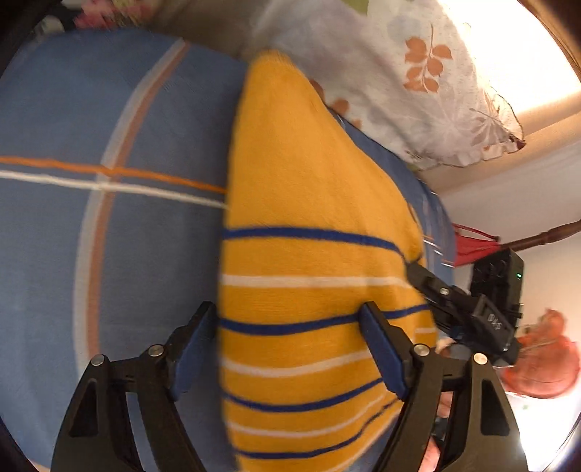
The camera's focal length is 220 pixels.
Q1. Give a pixel on the yellow knit garment, and its distance along the optical axis in mm.
A1. (309,225), 98 millimetres

